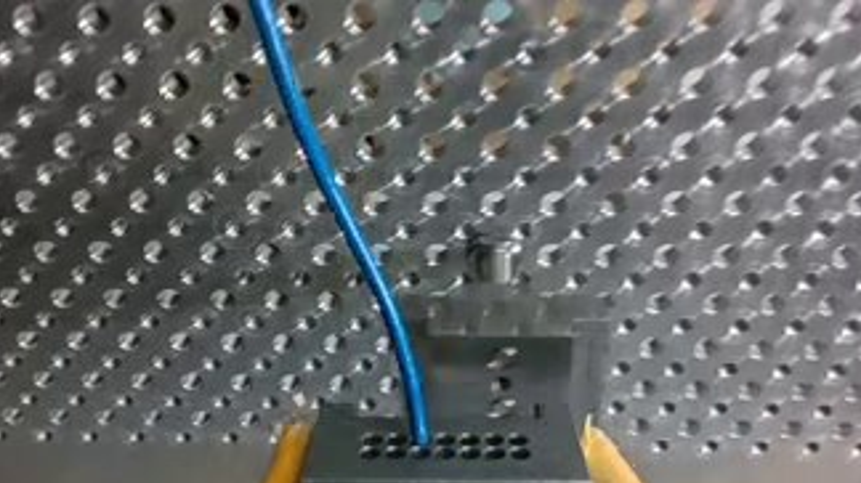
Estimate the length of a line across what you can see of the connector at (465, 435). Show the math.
True size ≈ 4.0 cm
Edges: (309, 435), (577, 435)
Size in pixels = 577 − 309 = 268 px
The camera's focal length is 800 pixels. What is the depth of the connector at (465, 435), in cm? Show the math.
Distance from the camera = focal length × true size / size in pixels = 800 × 4.0 / 268 = 11.9 cm
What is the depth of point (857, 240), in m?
0.27
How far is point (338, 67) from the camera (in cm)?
24.6
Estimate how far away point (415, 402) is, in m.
0.12
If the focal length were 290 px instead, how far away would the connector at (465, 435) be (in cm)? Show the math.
Distance from the camera = focal length × true size / size in pixels = 290 × 4.0 / 268 = 4.3 cm
